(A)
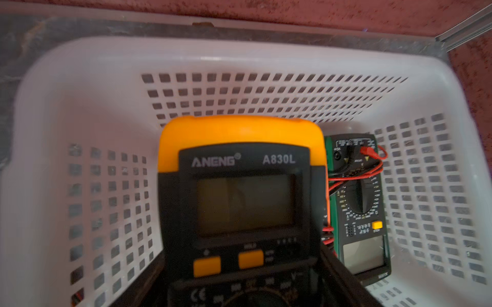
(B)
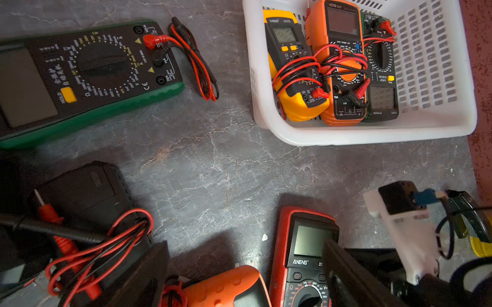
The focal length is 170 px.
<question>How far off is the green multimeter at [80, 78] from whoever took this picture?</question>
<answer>0.164 meters</answer>
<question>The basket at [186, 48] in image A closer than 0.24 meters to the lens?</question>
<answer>yes</answer>
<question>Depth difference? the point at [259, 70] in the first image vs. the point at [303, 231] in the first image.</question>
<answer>0.052 meters</answer>
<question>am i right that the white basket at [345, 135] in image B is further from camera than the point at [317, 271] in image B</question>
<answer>no</answer>
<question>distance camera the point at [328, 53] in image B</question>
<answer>0.244 meters</answer>
